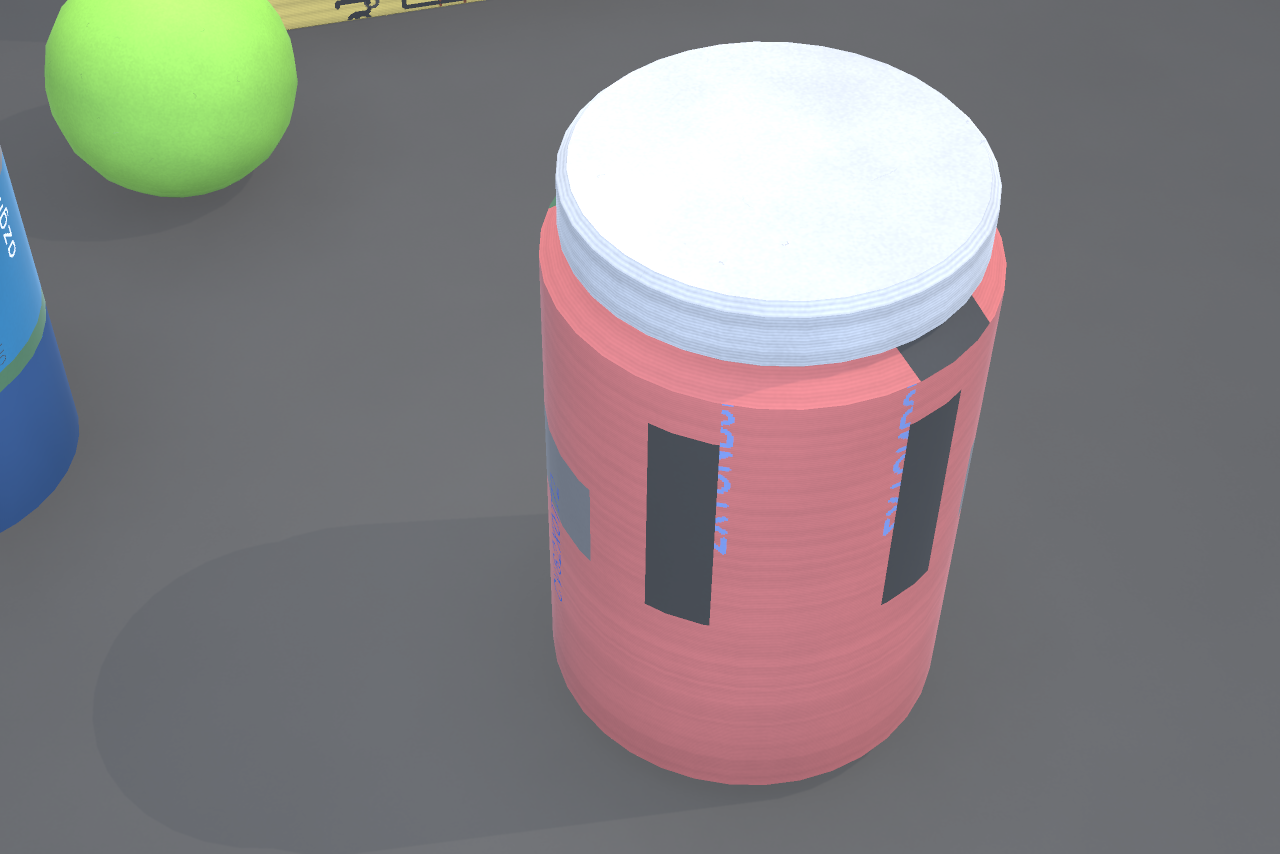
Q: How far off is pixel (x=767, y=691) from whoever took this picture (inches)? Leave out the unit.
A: 14.8
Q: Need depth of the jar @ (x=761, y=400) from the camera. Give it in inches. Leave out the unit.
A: 12.5
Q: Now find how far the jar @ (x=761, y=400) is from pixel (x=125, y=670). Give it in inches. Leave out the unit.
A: 7.3
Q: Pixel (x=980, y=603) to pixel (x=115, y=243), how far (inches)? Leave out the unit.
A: 10.5
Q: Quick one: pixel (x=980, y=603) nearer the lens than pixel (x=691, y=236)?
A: no
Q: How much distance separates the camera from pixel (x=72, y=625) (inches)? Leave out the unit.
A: 17.2
